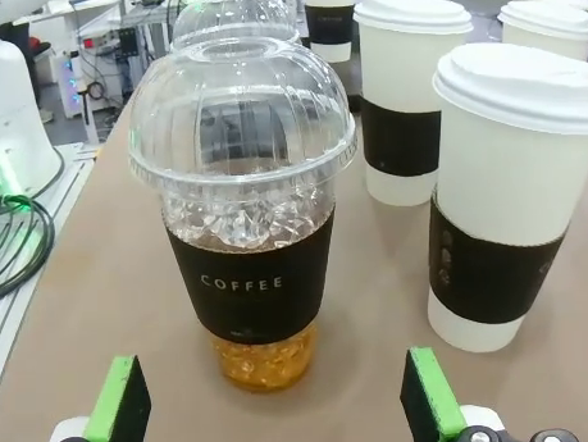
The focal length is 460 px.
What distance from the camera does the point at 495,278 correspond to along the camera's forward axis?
218 mm

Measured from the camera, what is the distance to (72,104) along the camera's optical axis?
9.267 feet

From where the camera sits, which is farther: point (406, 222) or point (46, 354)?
point (406, 222)

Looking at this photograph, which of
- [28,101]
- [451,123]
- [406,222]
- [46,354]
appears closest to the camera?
[451,123]

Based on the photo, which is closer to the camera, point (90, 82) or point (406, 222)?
point (406, 222)

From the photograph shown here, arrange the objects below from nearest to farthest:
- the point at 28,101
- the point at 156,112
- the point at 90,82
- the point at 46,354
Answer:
1. the point at 156,112
2. the point at 46,354
3. the point at 28,101
4. the point at 90,82

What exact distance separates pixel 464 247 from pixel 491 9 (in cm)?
186.1

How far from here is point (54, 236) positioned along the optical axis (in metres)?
0.614

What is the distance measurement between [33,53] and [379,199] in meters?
3.637

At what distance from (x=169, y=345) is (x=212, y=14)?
214mm

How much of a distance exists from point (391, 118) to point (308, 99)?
0.196 metres

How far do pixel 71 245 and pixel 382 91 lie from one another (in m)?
0.283

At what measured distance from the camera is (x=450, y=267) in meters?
0.234

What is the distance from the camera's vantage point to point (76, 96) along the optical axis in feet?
9.141

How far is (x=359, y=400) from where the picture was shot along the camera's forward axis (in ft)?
0.789

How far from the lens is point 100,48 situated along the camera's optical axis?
2.623m

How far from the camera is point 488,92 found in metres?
0.168

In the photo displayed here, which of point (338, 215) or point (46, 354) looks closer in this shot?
point (46, 354)

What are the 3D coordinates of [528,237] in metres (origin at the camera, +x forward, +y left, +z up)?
(0.198, -0.109, -0.008)

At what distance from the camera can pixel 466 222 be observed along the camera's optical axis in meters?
0.210

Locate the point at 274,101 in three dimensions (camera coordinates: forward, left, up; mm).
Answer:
(151, 7, 40)

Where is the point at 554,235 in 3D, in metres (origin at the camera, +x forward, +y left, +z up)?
(0.200, -0.126, -0.007)

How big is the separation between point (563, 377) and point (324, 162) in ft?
0.669
